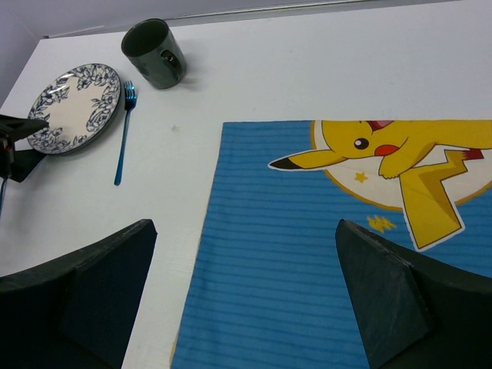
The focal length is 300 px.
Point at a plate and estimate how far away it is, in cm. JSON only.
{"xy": [78, 104], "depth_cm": 60.9}
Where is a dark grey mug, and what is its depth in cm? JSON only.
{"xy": [151, 51], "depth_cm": 48.7}
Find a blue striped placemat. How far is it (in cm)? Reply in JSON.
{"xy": [269, 305], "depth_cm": 36.0}
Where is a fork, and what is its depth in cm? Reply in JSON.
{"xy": [131, 95], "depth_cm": 58.1}
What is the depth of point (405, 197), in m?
0.371
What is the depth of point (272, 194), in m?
0.420
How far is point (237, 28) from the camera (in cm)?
58.7
